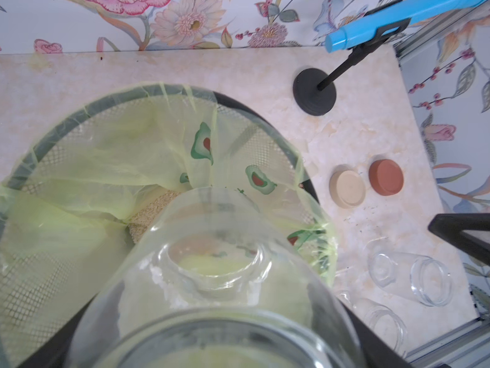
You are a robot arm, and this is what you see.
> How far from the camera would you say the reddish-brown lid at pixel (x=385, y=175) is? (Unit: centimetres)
It's roughly 50.1 centimetres from the lens.
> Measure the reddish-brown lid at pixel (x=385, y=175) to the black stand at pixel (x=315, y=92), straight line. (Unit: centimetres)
Best guess: 25.2 centimetres.
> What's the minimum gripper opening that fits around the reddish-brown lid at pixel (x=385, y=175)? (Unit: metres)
The reddish-brown lid at pixel (x=385, y=175): about 0.086 metres.
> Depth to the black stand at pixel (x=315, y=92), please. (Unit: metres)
It's 0.499 metres away.
